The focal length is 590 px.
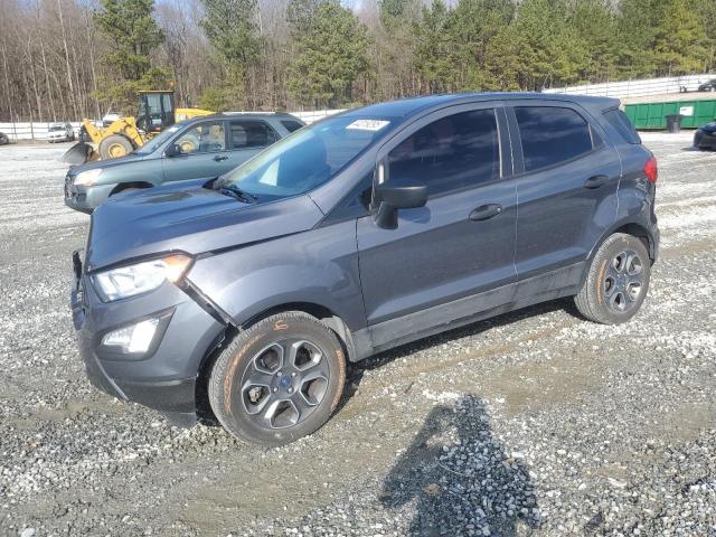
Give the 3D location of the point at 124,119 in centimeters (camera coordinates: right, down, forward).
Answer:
(-770, -493, 1947)

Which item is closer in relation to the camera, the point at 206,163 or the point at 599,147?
the point at 599,147

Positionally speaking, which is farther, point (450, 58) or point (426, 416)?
point (450, 58)

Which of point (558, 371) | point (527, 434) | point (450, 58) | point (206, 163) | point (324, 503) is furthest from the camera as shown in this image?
point (450, 58)

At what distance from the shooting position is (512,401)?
364 centimetres

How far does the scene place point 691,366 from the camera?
3.98 m

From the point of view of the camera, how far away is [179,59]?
7088 centimetres

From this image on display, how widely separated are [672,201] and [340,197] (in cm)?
837

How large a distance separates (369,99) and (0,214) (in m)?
56.0

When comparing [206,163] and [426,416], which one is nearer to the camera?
[426,416]

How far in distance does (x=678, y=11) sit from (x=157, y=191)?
73.2 meters

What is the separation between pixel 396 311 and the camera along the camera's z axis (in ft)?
11.6

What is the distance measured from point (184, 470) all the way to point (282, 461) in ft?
1.66

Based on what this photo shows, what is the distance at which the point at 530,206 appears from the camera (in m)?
3.96

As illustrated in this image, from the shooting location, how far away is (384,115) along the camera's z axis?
12.6 ft

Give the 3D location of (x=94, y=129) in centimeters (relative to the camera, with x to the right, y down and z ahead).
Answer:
(-922, -487, 2064)

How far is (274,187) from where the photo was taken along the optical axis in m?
3.69

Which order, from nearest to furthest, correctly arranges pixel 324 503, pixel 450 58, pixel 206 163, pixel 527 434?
pixel 324 503 → pixel 527 434 → pixel 206 163 → pixel 450 58

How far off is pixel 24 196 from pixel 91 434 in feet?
36.9

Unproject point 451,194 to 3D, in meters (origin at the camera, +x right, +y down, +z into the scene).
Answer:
(0.58, -0.46, 3.68)

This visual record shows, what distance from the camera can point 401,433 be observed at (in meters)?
3.32

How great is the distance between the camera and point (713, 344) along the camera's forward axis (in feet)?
14.1

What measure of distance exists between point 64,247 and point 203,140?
8.43 ft
